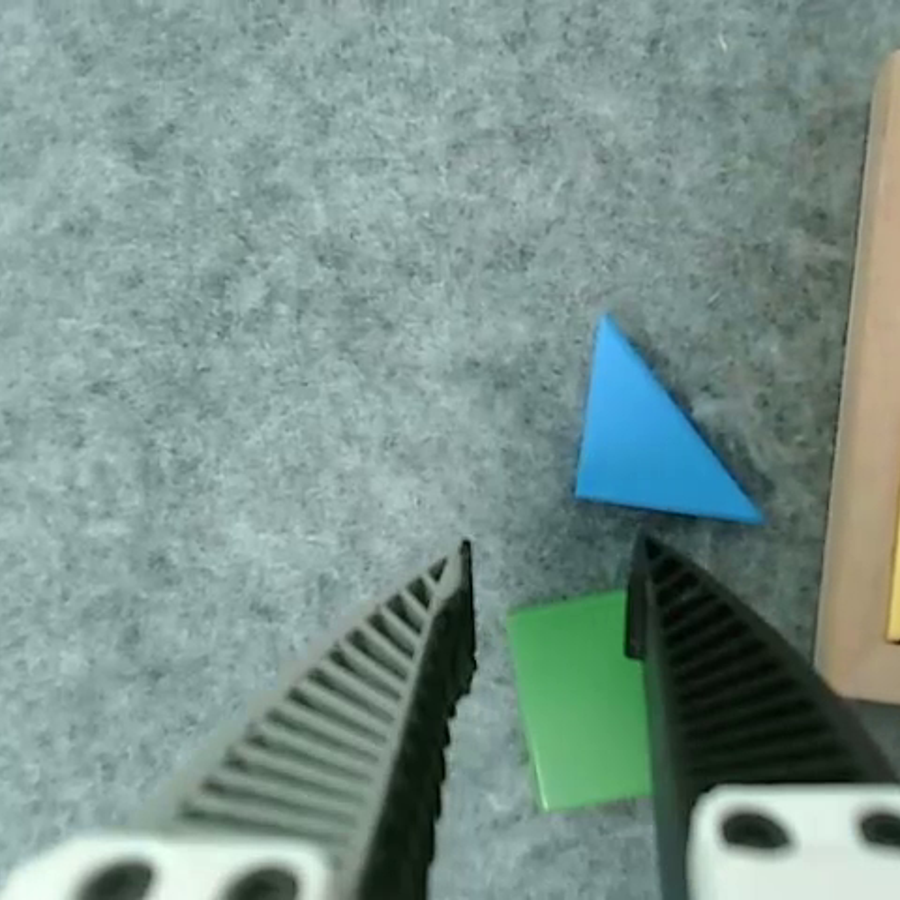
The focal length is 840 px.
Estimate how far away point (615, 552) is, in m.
0.162
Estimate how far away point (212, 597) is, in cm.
16.2
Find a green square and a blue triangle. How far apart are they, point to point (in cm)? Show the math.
Green square: pixel (584, 711), depth ≈ 15.0 cm
Blue triangle: pixel (645, 460), depth ≈ 15.5 cm
Gap in the image plane ≈ 4.6 cm
Depth gap = 15.5 - 15.0 = 0.5 cm
Total distance = √(gap in the image plane² + depth gap²) = √(4.6² + 0.5²) = 4.6 cm
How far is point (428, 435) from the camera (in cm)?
16.4
